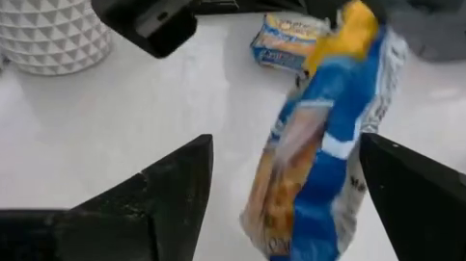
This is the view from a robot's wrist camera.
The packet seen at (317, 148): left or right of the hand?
From the hand's current position, the packet seen at (317, 148) is to the right.
